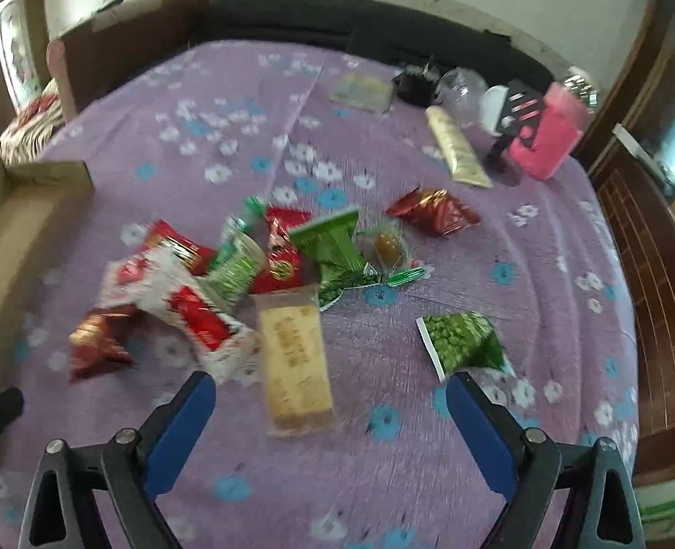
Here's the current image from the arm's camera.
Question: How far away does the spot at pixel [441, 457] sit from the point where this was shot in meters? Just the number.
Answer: 0.151

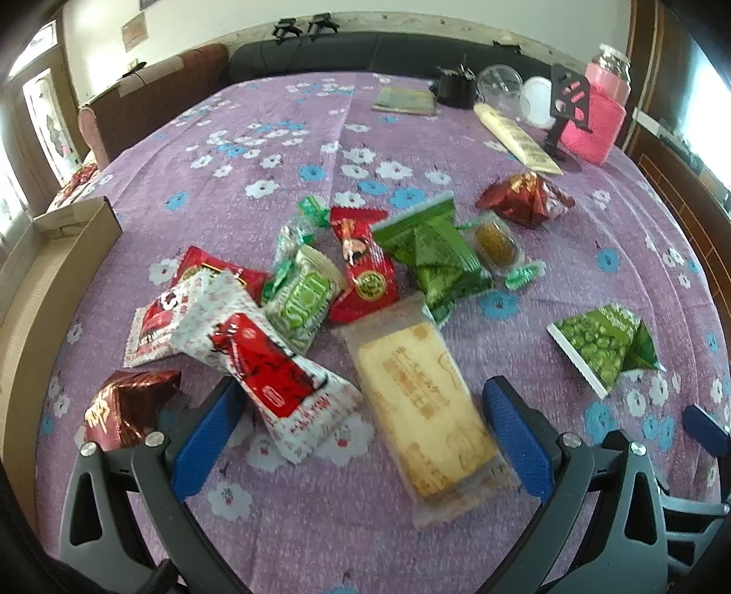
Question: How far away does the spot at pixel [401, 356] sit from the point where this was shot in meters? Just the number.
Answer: 0.108

